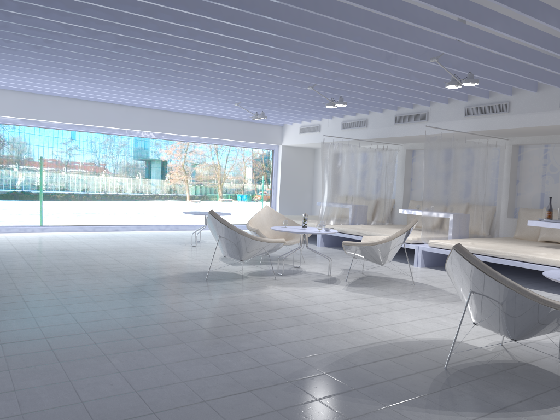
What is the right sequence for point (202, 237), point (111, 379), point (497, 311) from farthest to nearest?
point (202, 237), point (497, 311), point (111, 379)

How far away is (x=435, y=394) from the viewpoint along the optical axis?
2.54 metres

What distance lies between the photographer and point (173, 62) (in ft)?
19.0

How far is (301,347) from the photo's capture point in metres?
3.17

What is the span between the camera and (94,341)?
3.10 m

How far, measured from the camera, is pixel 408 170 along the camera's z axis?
381 inches

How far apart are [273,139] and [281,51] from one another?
19.3ft

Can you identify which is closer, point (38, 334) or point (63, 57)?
point (38, 334)

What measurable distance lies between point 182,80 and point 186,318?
427 centimetres

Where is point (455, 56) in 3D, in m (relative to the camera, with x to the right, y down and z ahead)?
(1.79, -1.57, 4.97)

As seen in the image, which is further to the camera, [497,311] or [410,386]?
[497,311]

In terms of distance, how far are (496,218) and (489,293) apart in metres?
5.55

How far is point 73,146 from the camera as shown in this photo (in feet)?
34.5

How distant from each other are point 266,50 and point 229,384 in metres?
3.83

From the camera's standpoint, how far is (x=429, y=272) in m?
6.44

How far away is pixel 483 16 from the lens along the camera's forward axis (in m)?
4.00

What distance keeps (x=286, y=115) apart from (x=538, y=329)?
24.8ft

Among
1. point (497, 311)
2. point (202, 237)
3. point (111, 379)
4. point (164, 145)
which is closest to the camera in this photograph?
point (111, 379)

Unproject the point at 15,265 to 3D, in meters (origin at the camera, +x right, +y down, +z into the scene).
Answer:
(-3.01, 0.63, 5.53)

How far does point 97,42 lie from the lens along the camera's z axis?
530 cm

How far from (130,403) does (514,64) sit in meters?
5.35

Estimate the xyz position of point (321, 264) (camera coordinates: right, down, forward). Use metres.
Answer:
(0.57, 0.75, 6.61)
